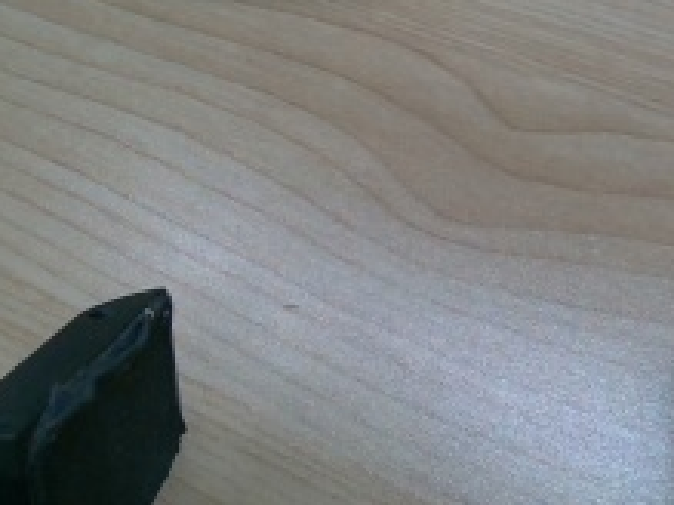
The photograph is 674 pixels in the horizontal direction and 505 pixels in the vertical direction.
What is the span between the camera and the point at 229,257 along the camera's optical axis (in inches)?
5.24

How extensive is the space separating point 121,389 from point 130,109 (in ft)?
0.32

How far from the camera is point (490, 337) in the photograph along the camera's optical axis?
114 millimetres

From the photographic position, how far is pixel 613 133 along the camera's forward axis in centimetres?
13.0

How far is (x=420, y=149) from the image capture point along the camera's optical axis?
5.39 inches

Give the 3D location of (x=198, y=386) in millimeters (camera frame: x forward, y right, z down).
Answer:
(121, -24, 24)

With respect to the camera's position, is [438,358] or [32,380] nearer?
[32,380]

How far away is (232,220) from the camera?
13.7cm

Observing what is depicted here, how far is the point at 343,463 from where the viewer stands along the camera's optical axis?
0.357 feet

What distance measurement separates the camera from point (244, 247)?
134 mm

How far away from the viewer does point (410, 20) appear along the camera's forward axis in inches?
6.13

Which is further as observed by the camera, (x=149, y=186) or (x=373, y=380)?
(x=149, y=186)

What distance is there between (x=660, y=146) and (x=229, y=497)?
0.336ft

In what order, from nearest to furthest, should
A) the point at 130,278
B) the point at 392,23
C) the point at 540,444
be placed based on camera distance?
the point at 540,444 → the point at 130,278 → the point at 392,23

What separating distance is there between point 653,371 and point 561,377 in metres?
0.01

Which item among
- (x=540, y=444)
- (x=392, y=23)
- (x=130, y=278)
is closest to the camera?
(x=540, y=444)

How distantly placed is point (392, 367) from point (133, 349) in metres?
0.05

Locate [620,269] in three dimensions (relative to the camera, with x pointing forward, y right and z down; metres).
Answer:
(0.115, 0.051, 0.003)

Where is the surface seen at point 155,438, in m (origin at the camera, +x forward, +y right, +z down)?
(0.088, -0.024, 0.024)

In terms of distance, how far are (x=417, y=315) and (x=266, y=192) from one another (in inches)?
1.66

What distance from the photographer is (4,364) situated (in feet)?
0.43

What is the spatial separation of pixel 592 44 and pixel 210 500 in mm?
118
